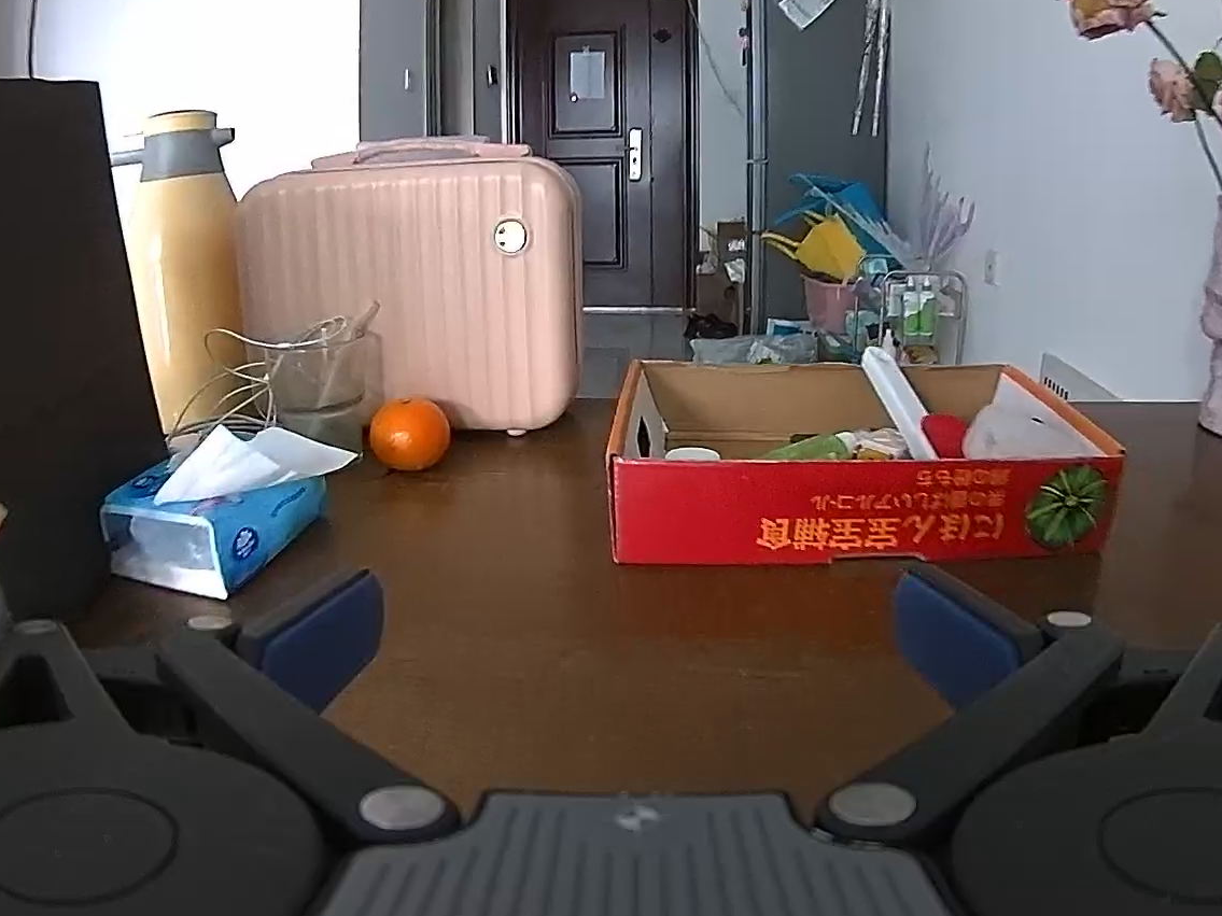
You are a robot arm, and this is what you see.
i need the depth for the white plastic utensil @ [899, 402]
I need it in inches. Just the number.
23
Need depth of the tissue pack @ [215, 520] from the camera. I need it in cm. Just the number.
41
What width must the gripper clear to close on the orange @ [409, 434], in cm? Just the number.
7
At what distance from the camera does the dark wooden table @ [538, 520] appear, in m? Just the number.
0.54
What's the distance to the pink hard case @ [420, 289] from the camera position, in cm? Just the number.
65
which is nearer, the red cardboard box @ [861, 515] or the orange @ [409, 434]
red cardboard box
